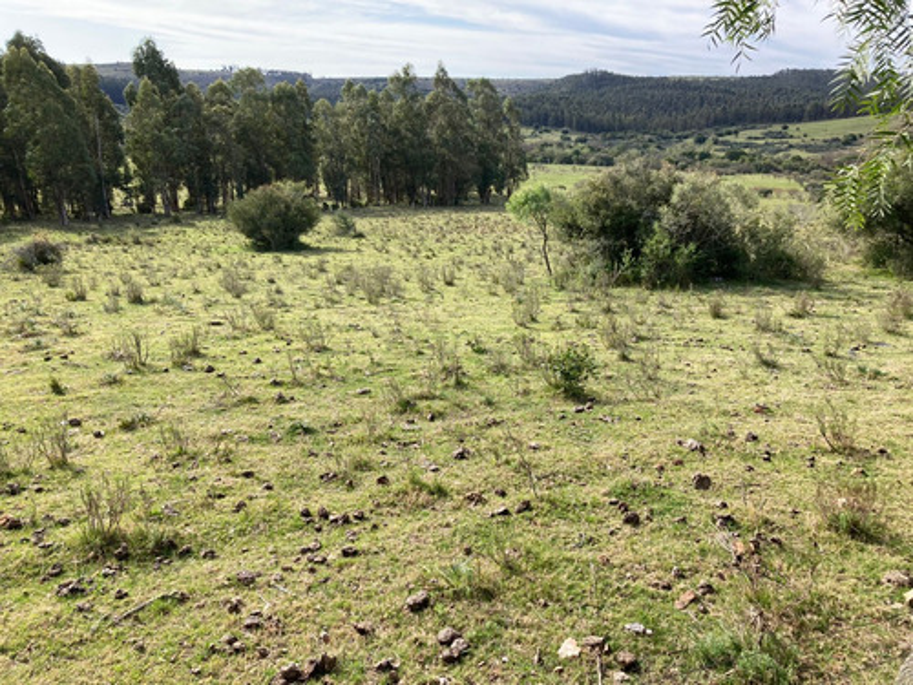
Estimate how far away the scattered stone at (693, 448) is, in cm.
570.7
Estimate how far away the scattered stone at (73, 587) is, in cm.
384.2
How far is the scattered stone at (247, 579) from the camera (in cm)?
399.2
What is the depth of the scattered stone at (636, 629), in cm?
342.6
